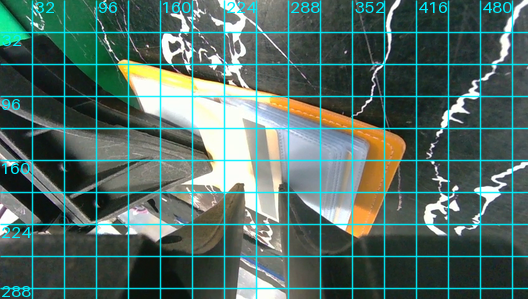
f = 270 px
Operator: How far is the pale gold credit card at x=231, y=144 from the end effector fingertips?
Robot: 2.8 cm
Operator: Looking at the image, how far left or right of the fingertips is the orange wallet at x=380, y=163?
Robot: right by 4.7 cm
